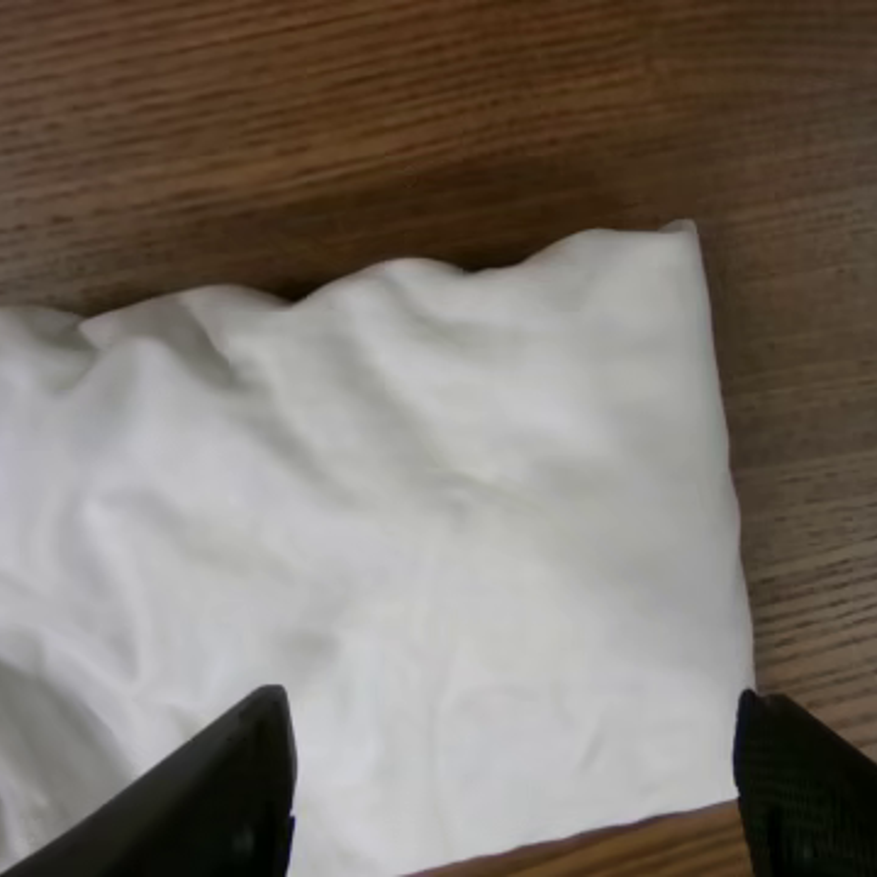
| the white fabric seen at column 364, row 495 distance (gripper tips) (cm) | 10.2 |
